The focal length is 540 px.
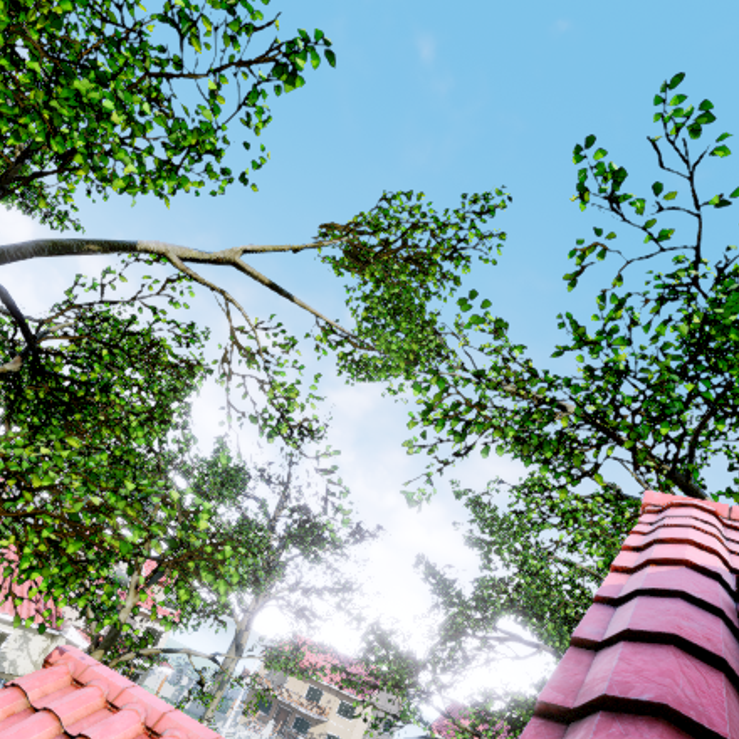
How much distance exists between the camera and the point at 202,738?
4.09 m

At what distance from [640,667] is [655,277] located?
14676 millimetres

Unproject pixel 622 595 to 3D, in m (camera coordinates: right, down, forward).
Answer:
(0.97, 0.87, 1.94)

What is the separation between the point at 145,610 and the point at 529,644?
98.2 feet

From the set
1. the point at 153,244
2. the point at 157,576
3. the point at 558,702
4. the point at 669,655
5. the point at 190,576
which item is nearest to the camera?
the point at 558,702

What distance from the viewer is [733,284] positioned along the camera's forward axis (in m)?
7.66

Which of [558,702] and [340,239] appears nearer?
[558,702]

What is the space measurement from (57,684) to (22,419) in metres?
4.37

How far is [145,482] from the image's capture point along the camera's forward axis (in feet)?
12.9

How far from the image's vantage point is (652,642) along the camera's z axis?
1.52 meters

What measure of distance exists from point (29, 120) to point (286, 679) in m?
66.1

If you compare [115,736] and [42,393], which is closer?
[115,736]

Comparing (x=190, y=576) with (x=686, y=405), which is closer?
(x=686, y=405)

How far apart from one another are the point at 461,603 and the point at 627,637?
18277mm

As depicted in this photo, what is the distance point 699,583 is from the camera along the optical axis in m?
2.00

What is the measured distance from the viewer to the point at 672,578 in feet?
6.59

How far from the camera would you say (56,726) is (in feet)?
14.0

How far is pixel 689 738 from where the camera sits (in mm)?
1101

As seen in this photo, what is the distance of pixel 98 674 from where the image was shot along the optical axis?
15.9 ft

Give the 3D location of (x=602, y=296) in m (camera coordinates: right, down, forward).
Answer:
(3.56, -1.05, 8.30)

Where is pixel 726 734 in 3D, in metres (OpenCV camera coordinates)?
(0.79, 0.81, 1.09)

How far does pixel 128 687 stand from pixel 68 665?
793mm

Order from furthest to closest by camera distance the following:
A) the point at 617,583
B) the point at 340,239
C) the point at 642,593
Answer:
the point at 340,239 > the point at 617,583 > the point at 642,593
